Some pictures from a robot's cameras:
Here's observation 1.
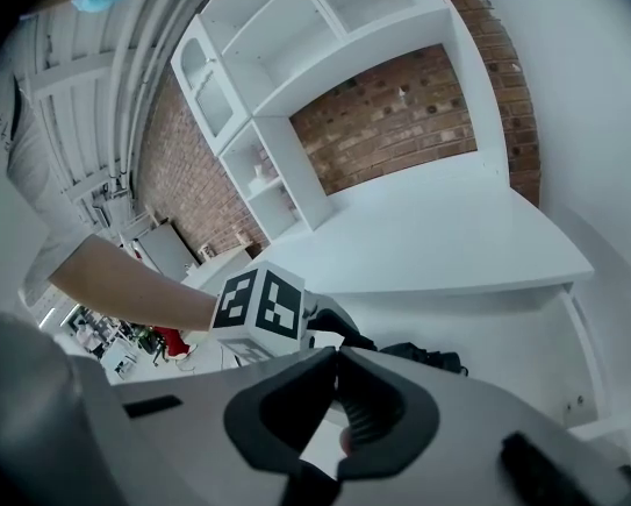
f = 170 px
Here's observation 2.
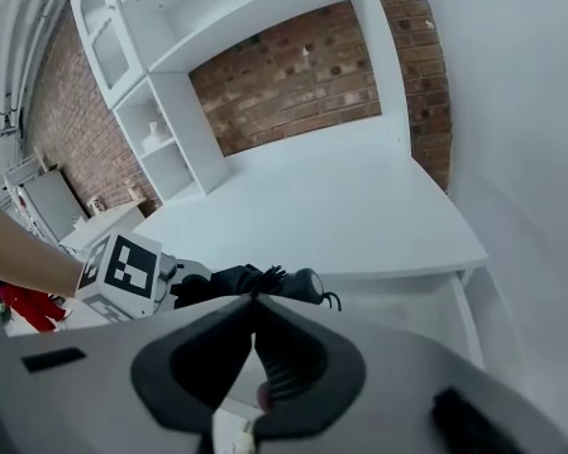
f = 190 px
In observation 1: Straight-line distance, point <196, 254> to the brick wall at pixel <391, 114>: 111 inches.
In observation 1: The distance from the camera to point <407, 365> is 3 inches.
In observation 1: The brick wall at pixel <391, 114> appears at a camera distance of 24 inches.
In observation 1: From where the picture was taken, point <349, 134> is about 29 inches away.
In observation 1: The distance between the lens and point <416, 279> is 10 inches.
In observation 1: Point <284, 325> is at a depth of 6 inches.
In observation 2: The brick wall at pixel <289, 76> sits 25 inches from the camera.
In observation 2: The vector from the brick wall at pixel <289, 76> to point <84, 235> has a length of 70 inches.
